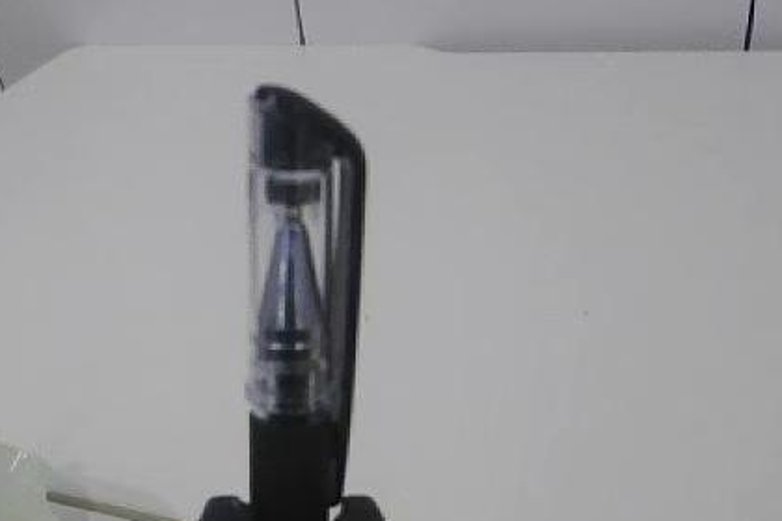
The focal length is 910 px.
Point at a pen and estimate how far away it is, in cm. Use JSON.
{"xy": [304, 155], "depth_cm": 9.9}
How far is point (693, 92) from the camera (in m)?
0.67
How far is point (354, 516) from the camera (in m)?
0.11
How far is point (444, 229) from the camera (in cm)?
57.6
